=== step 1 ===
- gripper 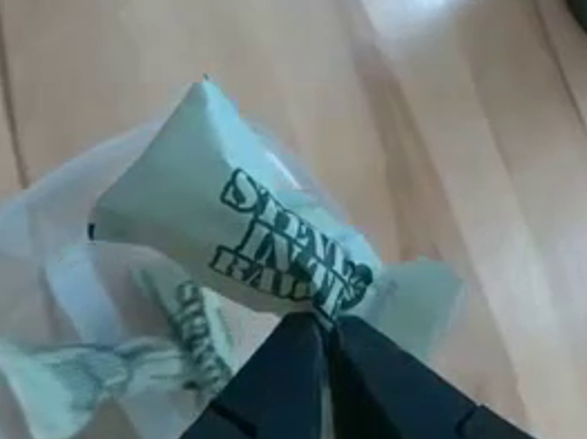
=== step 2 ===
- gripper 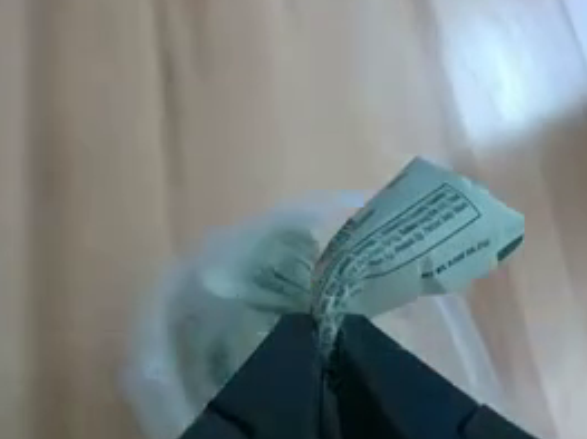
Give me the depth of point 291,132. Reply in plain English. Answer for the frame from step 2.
Roughly 26 centimetres from the viewpoint.

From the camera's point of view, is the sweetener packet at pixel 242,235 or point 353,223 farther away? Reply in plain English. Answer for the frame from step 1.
Point 353,223 is further.

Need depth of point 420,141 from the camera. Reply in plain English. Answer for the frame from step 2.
Somewhere near 29 centimetres.

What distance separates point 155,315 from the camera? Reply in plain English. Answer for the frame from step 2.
21 centimetres, roughly.

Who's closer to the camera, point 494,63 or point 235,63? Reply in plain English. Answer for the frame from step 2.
Point 235,63 is closer to the camera.

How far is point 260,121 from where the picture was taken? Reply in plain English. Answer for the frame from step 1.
It's 23 centimetres away.

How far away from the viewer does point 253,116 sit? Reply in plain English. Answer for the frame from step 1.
I'd estimate 23 centimetres.

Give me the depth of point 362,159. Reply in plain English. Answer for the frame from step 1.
I'd say 24 centimetres.

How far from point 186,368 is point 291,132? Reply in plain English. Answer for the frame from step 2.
roughly 10 centimetres

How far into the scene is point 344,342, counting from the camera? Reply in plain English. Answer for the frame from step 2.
It's roughly 10 centimetres from the lens.

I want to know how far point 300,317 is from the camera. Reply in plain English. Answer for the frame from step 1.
10 centimetres, roughly.

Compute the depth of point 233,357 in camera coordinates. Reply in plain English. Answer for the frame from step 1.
It's roughly 18 centimetres from the lens.

